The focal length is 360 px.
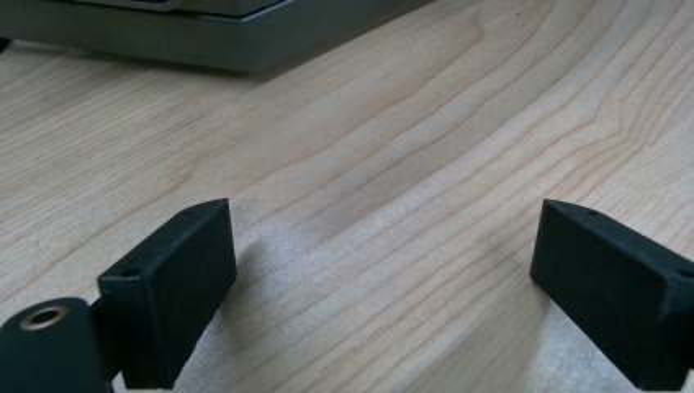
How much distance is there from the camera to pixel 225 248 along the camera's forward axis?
0.299ft

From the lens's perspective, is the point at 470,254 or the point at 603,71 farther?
the point at 603,71

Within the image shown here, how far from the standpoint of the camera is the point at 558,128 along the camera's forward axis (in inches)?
6.18

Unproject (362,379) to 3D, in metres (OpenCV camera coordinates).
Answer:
(0.004, 0.054, 0.104)

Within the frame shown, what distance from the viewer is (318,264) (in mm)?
126

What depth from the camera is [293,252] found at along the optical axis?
12.9 centimetres

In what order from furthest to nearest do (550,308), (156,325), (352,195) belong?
(352,195) > (550,308) > (156,325)

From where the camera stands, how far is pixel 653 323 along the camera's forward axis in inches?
2.54

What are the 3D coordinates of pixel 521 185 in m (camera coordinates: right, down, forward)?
(0.069, -0.004, 0.141)

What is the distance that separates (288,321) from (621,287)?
0.294 feet

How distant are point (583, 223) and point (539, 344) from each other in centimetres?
5.1

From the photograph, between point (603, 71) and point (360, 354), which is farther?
point (603, 71)

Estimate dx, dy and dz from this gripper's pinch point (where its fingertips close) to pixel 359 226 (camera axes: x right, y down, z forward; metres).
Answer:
(-0.005, 0.004, 0.020)

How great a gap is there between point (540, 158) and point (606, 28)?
108 millimetres

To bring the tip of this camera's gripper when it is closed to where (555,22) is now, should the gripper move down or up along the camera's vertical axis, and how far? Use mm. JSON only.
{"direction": "up", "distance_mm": 106}

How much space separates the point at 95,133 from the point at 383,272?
146mm

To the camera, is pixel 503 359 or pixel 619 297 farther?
pixel 503 359

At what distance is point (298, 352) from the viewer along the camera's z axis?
4.35 inches

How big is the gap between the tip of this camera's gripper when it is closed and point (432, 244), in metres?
0.028

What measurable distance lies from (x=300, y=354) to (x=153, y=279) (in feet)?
0.207

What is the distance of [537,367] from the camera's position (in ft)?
0.350

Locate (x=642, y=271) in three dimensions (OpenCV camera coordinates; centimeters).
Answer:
(5.5, 1.4, 6.6)

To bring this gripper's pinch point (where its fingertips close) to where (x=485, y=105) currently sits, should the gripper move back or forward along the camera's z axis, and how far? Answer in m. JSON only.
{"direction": "forward", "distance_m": 0.052}

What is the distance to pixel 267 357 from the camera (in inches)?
4.33

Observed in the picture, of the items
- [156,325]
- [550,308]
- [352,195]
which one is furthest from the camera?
[352,195]

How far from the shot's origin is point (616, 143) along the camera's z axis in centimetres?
15.2

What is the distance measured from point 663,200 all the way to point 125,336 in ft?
0.590
